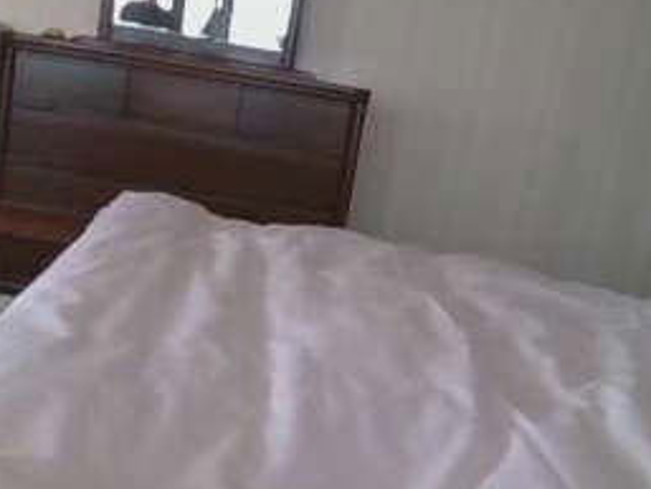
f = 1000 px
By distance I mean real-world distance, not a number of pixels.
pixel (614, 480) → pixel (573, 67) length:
312.5 cm
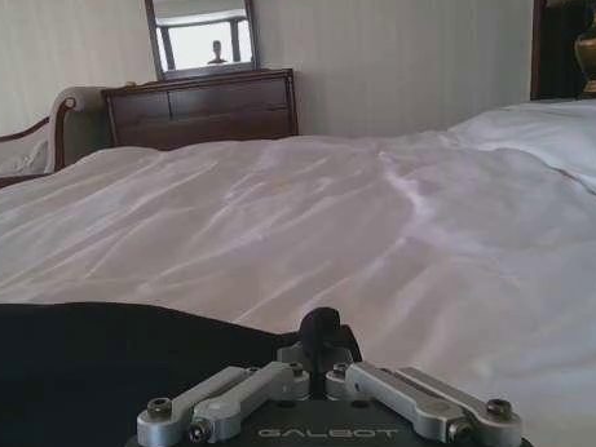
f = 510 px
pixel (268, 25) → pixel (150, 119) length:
101.6 cm
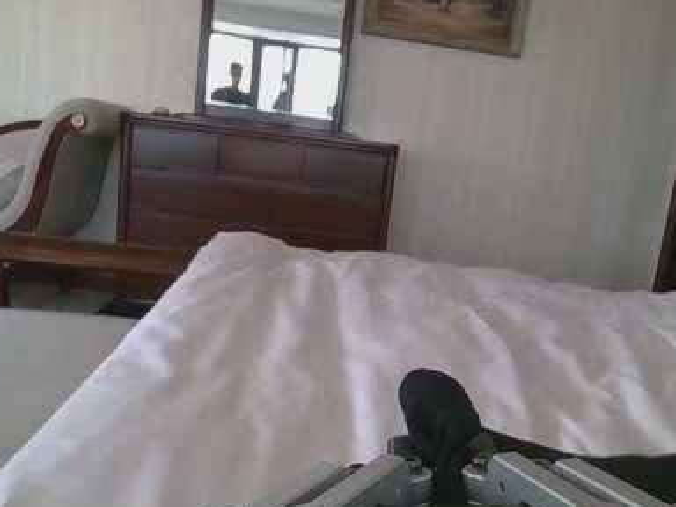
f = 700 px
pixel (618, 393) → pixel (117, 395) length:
56.1 cm
